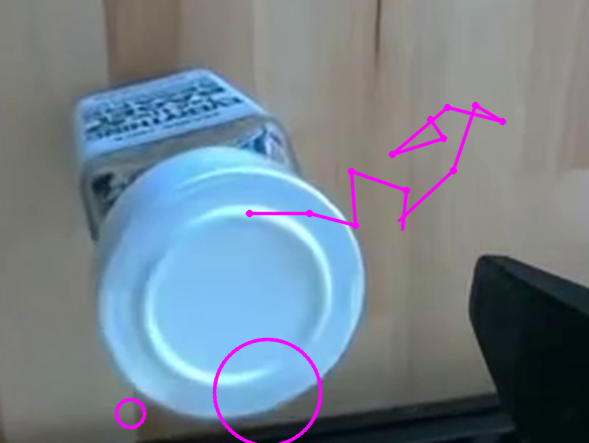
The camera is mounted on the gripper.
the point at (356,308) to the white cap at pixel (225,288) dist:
2.3 centimetres
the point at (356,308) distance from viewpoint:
12.4 centimetres
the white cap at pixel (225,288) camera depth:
11.5 centimetres
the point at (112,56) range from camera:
20.0 centimetres
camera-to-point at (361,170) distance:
23.5 centimetres
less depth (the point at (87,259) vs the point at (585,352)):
the point at (585,352)
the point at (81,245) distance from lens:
21.5 centimetres
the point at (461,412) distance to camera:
26.7 centimetres
